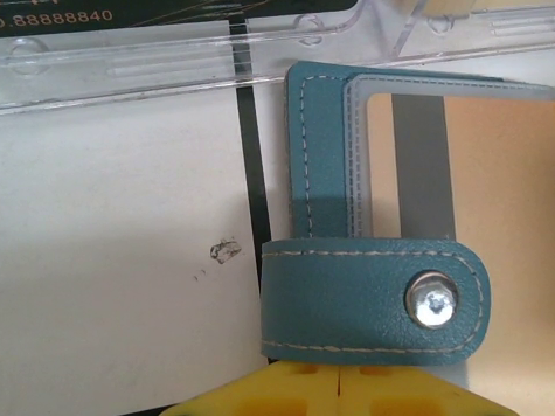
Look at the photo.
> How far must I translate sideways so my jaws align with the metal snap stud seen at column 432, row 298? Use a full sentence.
The side offset from the fingertips to the metal snap stud seen at column 432, row 298 works out to 0.6 in to the right.
